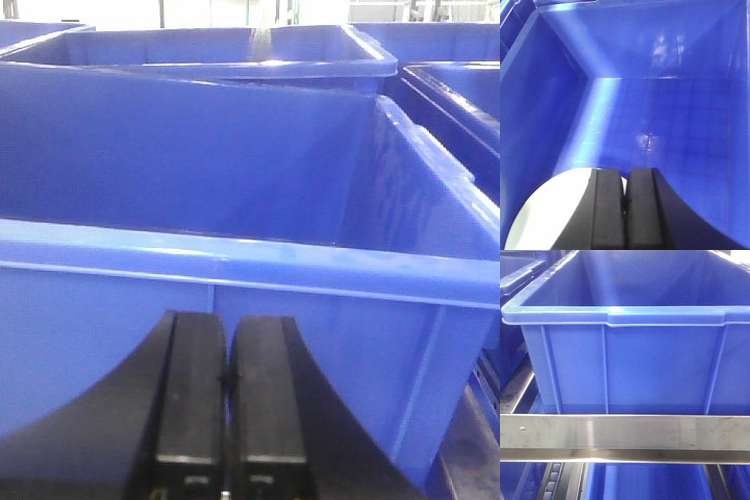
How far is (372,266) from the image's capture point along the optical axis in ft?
0.721

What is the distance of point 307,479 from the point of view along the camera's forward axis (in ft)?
0.234

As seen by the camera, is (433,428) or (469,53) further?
(469,53)

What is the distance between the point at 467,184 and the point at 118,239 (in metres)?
0.210

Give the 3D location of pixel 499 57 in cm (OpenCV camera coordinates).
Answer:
(49.6, -38.5, 105.3)

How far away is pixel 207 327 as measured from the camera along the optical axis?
0.114 metres

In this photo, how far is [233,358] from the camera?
102 mm

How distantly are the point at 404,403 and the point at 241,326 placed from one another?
18.8 cm

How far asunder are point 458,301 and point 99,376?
178 millimetres

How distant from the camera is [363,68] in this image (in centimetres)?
54.2

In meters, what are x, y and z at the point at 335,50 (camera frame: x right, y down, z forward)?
(0.136, -0.321, 0.828)

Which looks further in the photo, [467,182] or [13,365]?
[467,182]

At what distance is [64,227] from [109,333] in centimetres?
5.7

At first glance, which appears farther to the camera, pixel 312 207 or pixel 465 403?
pixel 312 207

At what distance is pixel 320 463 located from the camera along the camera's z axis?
7.3 cm

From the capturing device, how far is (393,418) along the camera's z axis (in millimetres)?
278

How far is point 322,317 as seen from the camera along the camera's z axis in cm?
23.8

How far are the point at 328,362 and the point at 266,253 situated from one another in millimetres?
72

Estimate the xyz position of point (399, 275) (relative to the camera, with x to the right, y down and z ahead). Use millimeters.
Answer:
(62, 10, 219)

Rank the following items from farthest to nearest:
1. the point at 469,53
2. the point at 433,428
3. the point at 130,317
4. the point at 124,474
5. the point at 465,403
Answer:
the point at 469,53
the point at 465,403
the point at 433,428
the point at 130,317
the point at 124,474

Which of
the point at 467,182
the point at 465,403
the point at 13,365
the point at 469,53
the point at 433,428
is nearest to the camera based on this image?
the point at 13,365

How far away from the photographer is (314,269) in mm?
216

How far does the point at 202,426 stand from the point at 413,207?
309mm
